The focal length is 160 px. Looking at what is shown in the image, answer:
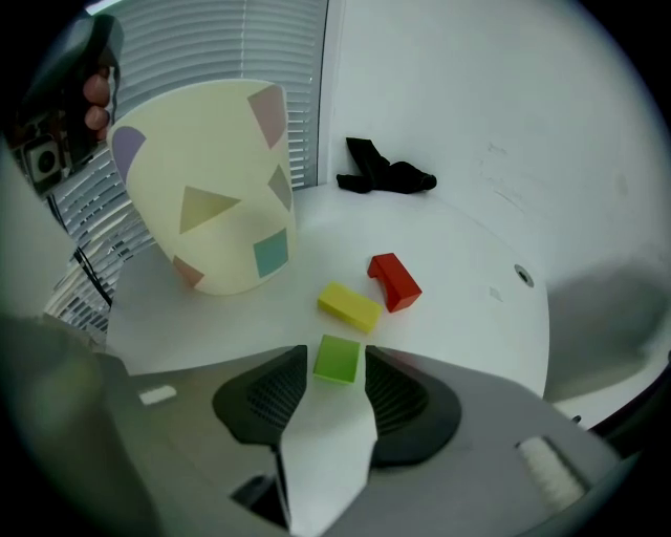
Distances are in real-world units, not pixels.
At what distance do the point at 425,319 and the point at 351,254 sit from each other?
0.425 ft

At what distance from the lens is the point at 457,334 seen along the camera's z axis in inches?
5.85

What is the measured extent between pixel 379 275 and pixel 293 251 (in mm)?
117

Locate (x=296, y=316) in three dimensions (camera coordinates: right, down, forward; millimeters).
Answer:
(-42, 54, 160)

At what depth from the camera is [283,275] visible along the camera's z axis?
19.5 centimetres

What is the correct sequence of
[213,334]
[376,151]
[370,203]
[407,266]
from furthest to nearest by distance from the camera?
1. [376,151]
2. [370,203]
3. [407,266]
4. [213,334]

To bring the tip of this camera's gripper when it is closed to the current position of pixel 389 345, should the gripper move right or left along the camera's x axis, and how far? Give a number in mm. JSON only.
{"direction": "right", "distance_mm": 59}

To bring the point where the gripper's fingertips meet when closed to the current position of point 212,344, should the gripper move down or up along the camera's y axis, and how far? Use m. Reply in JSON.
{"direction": "down", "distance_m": 0.028}

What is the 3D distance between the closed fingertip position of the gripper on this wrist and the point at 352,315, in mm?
48

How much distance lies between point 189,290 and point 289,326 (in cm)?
15.3

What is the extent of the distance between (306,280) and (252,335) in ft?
0.287

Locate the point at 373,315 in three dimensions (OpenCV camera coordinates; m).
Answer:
(0.037, 0.049, 0.149)

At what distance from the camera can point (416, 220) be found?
12.32 inches

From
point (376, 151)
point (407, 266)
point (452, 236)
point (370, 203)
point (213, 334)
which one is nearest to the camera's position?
point (213, 334)

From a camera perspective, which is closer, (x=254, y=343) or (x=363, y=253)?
(x=254, y=343)

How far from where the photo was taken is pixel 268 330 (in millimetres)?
146

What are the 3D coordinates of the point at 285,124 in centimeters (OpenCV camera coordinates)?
(-4.8, -13.4, 11.7)

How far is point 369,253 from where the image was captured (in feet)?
0.763

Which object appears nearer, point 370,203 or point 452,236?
point 452,236

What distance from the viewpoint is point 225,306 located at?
0.158 metres

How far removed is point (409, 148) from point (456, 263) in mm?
431

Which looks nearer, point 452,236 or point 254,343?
point 254,343

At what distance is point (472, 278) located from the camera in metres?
0.208

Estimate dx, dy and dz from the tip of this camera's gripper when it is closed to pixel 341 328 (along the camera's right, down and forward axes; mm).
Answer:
(12, 11, 46)

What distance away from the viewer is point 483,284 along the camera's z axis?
7.88 inches

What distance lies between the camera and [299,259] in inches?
8.49

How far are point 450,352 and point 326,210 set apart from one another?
0.309m
